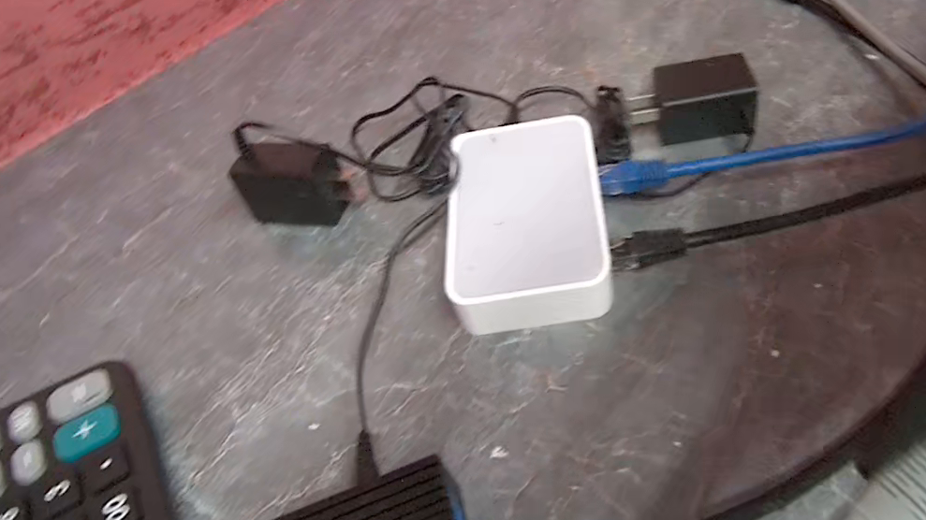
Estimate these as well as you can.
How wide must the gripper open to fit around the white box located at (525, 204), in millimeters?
Measured across, the white box located at (525, 204) comes to 70mm.
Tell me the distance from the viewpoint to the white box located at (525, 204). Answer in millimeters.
The white box located at (525, 204) sits 288mm from the camera.
